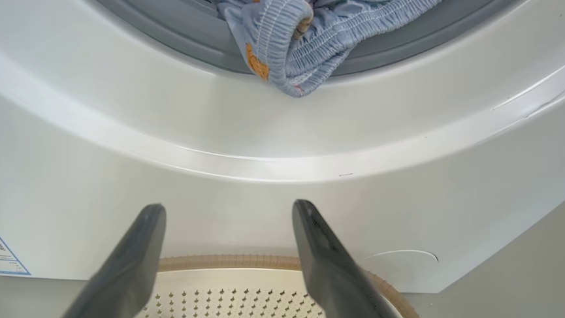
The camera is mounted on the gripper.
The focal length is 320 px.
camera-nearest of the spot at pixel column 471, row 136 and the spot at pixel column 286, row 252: The spot at pixel column 471, row 136.
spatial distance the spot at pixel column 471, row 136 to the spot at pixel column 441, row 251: 178 mm.
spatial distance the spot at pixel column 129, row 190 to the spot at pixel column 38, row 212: 85 mm.
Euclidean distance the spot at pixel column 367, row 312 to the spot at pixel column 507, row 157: 248 mm.
